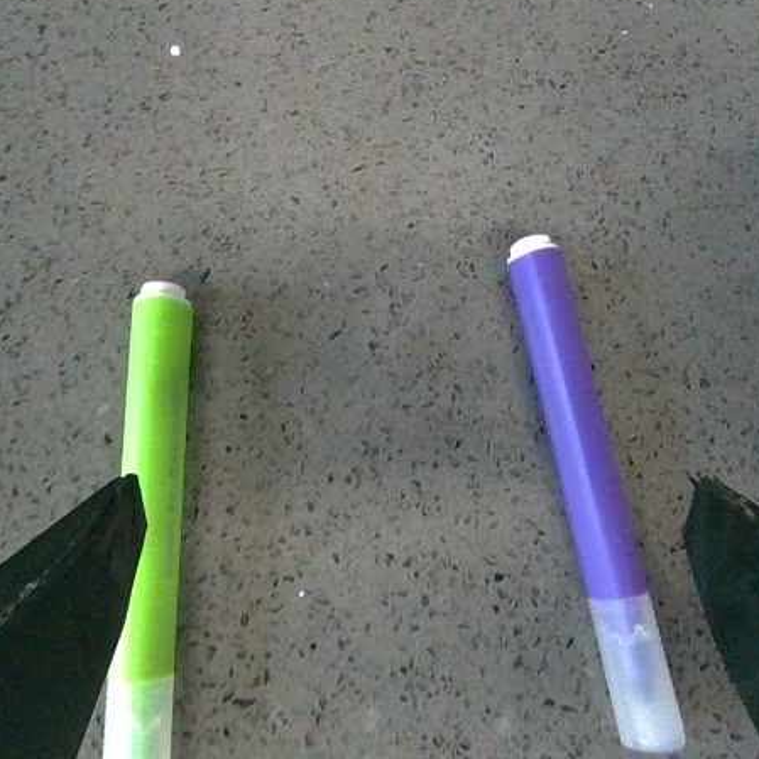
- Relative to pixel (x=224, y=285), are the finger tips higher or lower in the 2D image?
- The finger tips are lower in the 2D image.
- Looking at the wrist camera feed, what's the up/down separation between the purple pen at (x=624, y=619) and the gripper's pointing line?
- That's 6.2 cm down, gripper frame.
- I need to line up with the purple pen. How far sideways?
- I'd say 5.6 cm right.
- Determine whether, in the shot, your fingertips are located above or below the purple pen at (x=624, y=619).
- The fingertips appear above the purple pen at (x=624, y=619) in the shot.
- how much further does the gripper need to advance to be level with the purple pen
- 2.9 cm along the approach axis.
